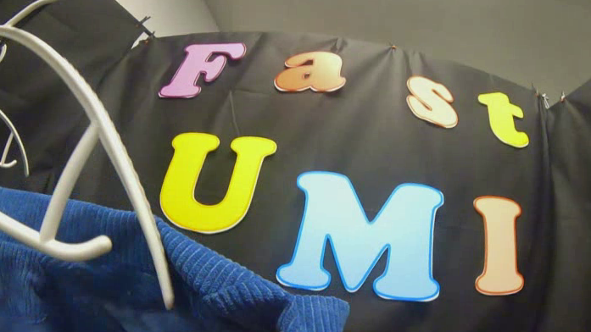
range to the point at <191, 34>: 99.8 cm.
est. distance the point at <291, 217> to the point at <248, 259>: 14.1 cm.
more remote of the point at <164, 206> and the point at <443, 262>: The point at <164, 206>.
